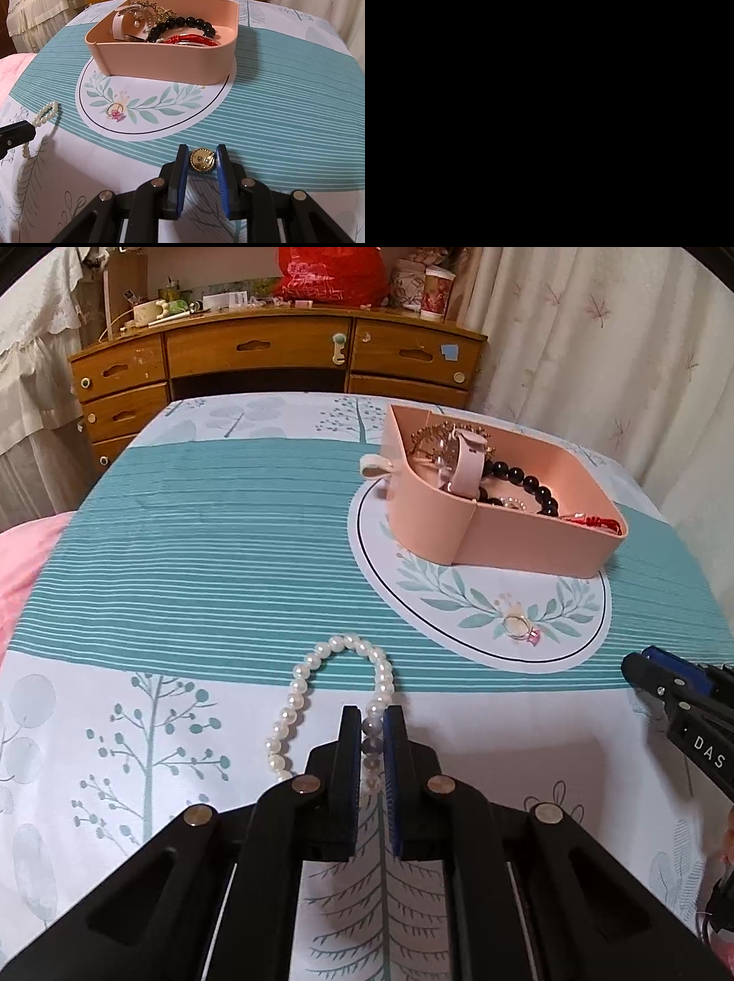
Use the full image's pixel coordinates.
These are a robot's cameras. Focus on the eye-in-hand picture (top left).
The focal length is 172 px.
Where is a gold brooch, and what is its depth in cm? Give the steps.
Location: (202, 160)
Edges: (202, 147), (202, 173)
Apparent size = 173 - 147 = 26 px
True size: about 1.9 cm
Distance = focal length * true size / apparent size = 172 * 1.9 / 26 = 12.6 cm
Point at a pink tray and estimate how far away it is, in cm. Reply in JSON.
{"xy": [167, 63], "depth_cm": 15.6}
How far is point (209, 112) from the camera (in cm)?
15.4
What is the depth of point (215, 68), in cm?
15.6
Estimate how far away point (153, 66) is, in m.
0.162
